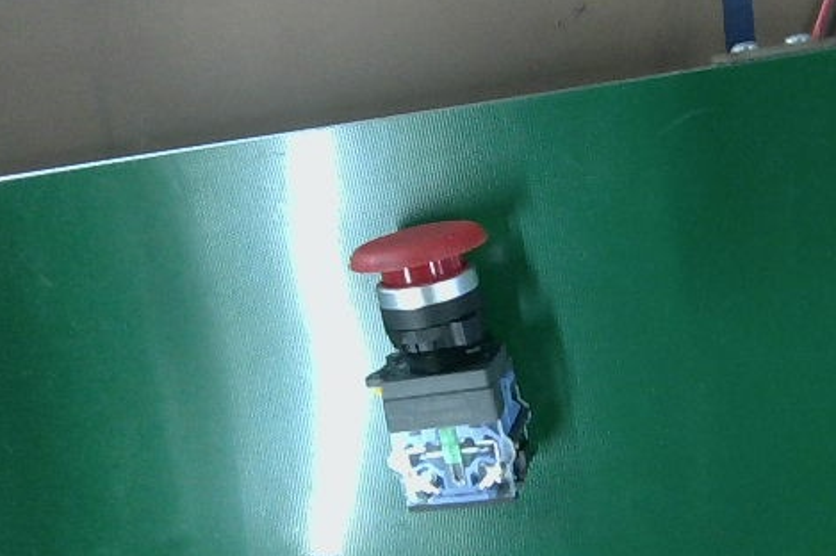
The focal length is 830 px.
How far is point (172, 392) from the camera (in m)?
0.278
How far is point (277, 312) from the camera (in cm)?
26.8
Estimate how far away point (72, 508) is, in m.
0.292
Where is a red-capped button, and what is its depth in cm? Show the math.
Position in the image: (421, 255)
Endpoints: (356, 271), (486, 239)
Span in the image = √((486 - 356)² + (271 - 239)²) = 134 px
Real span ≈ 3.8 cm
Depth = focal length · real span / span in the image = 830 · 3.8 / 134 = 23.5 cm
